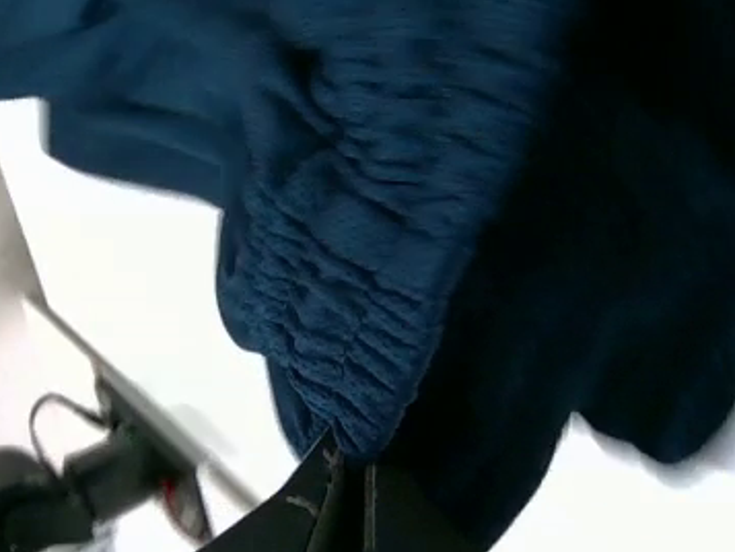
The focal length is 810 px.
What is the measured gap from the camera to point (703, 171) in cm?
16.1

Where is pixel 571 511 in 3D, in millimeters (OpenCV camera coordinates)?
(67, 77, 258)

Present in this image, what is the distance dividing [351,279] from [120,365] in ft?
1.904

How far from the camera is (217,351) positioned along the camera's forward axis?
18.55 inches

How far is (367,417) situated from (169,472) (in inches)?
21.29

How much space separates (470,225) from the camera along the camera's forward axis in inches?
4.95

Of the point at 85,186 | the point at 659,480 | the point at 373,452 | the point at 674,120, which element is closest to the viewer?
the point at 373,452

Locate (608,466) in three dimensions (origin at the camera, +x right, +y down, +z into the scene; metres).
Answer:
(0.072, 0.057, 0.236)

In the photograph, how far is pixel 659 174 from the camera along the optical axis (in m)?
0.161

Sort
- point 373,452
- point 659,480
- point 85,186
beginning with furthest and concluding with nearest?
point 85,186 > point 659,480 > point 373,452

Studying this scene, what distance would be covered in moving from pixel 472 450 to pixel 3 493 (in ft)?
1.687

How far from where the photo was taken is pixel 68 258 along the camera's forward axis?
2.206 feet

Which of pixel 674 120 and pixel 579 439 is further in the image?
pixel 579 439

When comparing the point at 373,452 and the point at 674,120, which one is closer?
the point at 373,452

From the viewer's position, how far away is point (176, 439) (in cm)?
60.6

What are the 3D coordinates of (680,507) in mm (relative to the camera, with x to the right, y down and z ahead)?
(88, 65, 218)

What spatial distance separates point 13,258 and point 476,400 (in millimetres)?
790

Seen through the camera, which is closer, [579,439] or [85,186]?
[579,439]

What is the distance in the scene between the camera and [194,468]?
0.585 m

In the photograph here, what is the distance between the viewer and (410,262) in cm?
12.8

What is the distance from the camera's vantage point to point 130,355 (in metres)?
0.636

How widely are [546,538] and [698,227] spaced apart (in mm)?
153
